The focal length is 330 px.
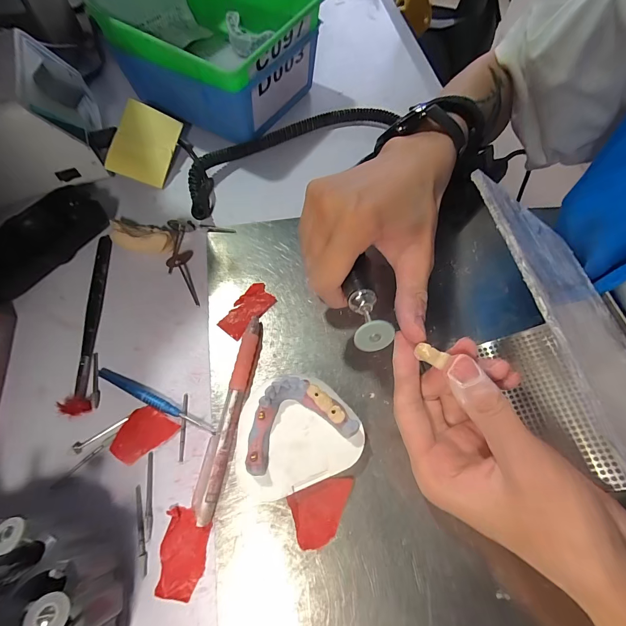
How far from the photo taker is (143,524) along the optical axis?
200 mm

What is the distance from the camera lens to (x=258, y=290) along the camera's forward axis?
267 mm

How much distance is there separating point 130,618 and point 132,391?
12.6 centimetres

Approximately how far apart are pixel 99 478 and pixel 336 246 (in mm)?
208

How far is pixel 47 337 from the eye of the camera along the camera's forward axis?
0.251 metres

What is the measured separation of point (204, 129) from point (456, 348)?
33.8 cm

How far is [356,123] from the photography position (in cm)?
36.9

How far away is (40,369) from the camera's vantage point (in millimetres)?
242

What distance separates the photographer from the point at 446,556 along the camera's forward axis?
191mm

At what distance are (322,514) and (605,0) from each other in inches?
15.82

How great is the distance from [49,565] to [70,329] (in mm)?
157

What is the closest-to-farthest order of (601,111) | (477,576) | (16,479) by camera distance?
(477,576), (16,479), (601,111)

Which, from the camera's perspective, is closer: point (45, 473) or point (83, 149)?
point (45, 473)

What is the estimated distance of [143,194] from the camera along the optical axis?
31.8 cm

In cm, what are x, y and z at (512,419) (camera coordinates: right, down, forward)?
(9.3, 5.0, 15.4)

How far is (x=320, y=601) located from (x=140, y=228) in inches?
11.68

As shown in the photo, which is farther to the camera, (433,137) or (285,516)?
(433,137)

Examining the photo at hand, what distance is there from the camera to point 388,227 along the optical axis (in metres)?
0.192

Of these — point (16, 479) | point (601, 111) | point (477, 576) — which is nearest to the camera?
point (477, 576)

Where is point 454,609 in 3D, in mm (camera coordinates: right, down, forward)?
(78, 163, 182)

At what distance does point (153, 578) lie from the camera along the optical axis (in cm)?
18.9

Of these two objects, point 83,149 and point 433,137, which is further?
point 83,149

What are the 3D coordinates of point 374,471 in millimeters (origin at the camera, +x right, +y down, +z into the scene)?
(39, 101, 210)
